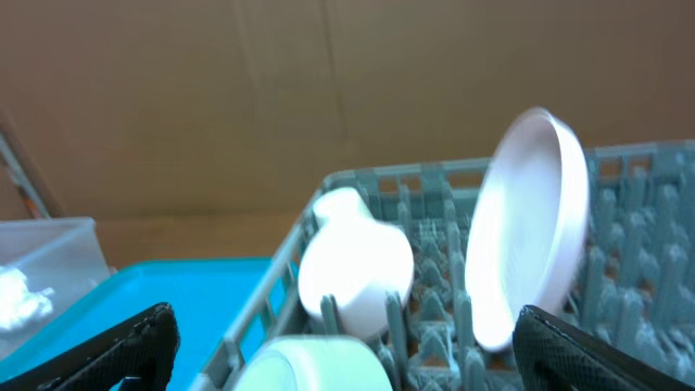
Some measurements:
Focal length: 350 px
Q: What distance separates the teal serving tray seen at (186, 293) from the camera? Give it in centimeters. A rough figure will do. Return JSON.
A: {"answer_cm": 47}
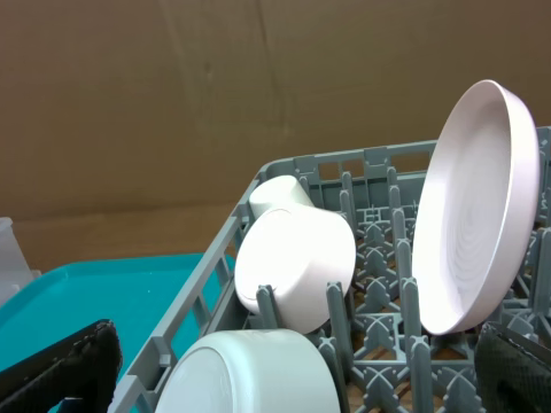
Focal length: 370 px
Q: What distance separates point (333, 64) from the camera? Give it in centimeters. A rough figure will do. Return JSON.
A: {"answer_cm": 54}
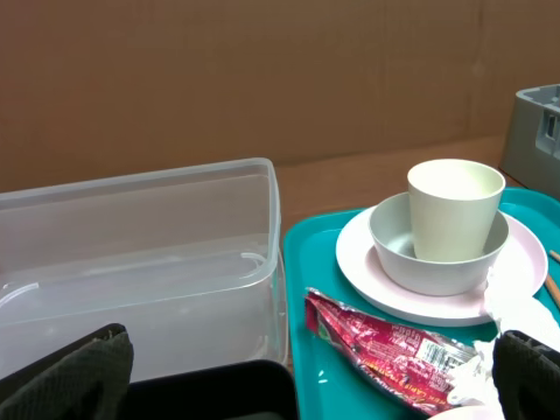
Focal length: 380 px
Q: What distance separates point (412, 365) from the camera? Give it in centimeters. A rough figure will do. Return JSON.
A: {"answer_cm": 25}
